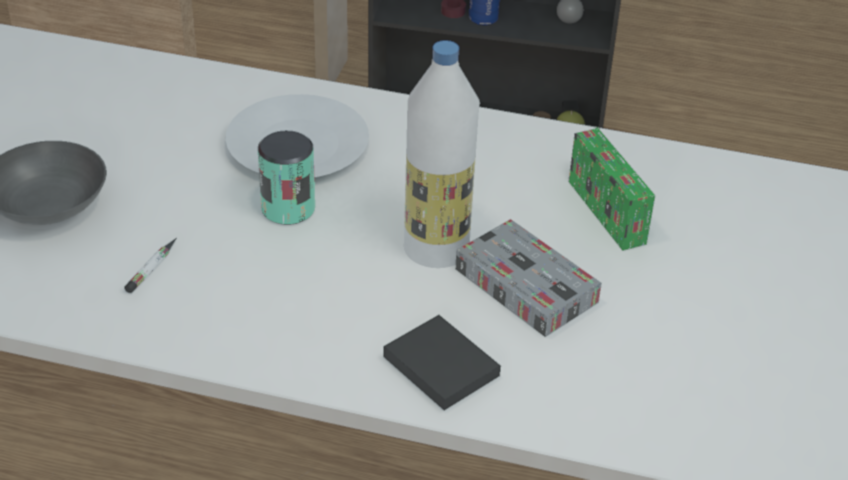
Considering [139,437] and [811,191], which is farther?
[139,437]

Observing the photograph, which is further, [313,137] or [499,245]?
[313,137]

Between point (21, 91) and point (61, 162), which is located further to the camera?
point (21, 91)

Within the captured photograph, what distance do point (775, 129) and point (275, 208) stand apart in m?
1.713

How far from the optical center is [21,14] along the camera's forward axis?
10.439ft

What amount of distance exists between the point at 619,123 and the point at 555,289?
1540mm

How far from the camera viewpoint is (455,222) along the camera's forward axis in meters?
1.732

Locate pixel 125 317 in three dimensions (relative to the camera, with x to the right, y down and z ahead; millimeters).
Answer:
(-372, 97, 1688)

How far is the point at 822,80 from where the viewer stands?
10.943 ft

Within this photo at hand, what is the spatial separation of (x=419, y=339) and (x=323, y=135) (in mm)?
458

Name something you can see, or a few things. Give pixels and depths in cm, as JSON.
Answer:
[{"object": "bowl", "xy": [49, 181], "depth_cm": 188.2}]

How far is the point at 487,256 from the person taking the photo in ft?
5.713

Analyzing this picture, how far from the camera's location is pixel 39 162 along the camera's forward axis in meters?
1.885

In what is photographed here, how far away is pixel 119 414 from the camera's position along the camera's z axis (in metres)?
2.439

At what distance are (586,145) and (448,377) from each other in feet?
1.399

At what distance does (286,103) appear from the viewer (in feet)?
6.645

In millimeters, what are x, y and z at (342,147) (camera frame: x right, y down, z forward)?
(-118, -134, 1958)

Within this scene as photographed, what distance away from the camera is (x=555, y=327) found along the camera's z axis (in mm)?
1687
